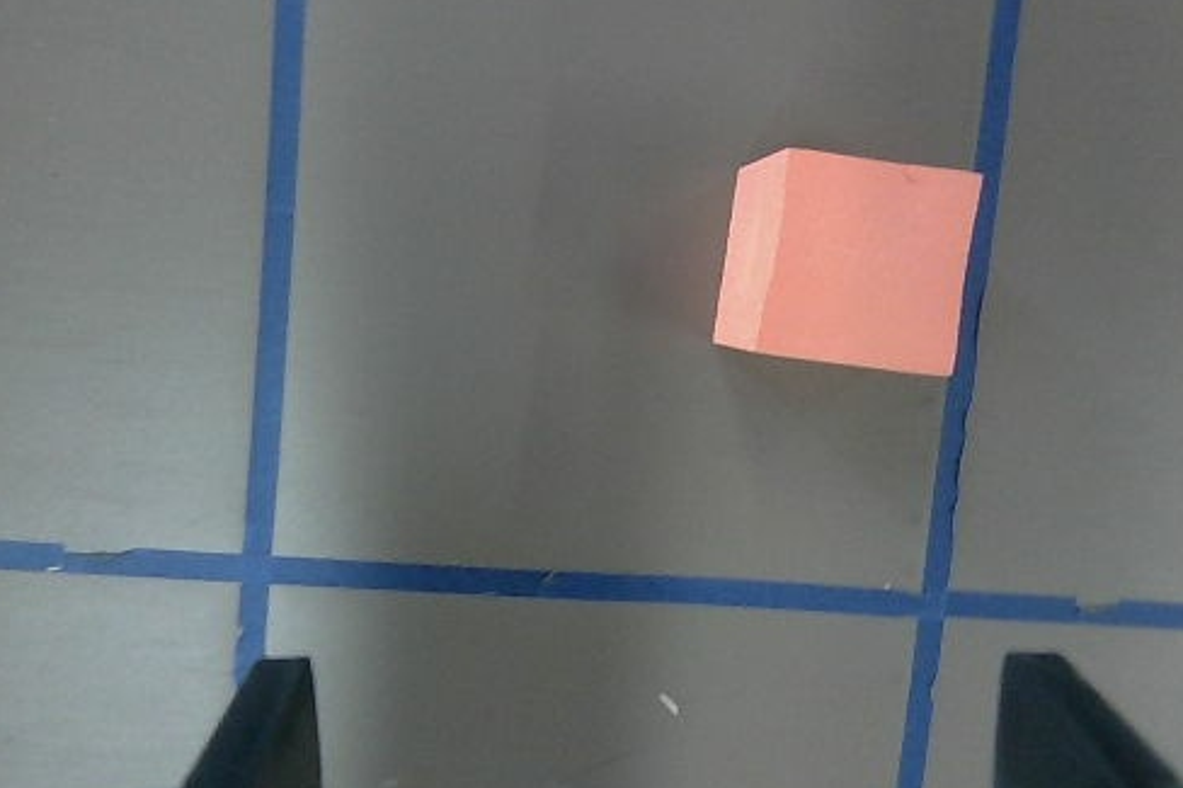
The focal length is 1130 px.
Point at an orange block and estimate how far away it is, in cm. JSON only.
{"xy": [847, 255], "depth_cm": 33.2}
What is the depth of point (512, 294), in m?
0.385
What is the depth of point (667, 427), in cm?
39.4
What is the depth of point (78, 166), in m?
0.369
